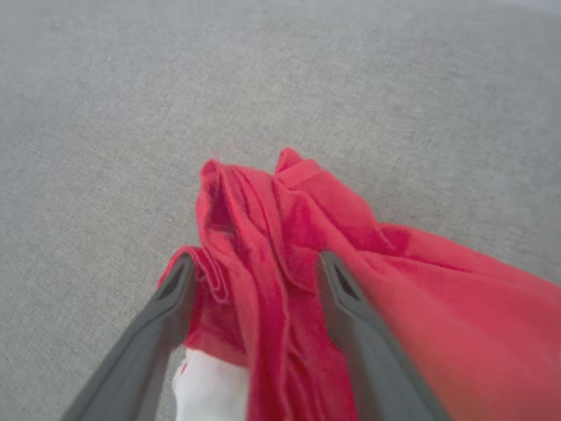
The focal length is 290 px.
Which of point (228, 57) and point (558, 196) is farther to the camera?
point (228, 57)

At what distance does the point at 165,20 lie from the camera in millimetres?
249

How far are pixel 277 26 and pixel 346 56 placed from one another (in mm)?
65

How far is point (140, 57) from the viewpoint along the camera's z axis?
0.754 ft

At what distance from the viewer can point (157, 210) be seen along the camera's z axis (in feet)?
0.57

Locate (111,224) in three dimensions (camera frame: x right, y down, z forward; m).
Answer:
(-0.108, 0.009, 0.174)

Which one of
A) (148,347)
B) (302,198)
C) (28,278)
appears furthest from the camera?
(28,278)

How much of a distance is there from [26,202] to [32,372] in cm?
11.4

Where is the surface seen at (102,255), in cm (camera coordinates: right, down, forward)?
(-11.0, 2.8, 16.8)

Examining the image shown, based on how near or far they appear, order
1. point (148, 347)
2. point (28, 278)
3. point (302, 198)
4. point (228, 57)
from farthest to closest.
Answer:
point (228, 57), point (28, 278), point (302, 198), point (148, 347)

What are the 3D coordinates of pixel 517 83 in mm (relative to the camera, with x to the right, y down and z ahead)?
(156, -84, 199)

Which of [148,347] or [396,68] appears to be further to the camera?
[396,68]

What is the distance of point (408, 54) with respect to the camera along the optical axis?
0.21 m

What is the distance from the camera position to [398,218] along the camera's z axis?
0.16m

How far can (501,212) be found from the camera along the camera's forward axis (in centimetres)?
16.4

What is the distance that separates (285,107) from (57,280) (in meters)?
0.19

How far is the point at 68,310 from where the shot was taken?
16.1 centimetres

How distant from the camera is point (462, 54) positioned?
211 millimetres

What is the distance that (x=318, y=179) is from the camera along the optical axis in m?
0.14

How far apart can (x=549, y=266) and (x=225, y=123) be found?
197 mm

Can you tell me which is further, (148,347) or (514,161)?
(514,161)

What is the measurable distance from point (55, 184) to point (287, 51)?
7.80 inches
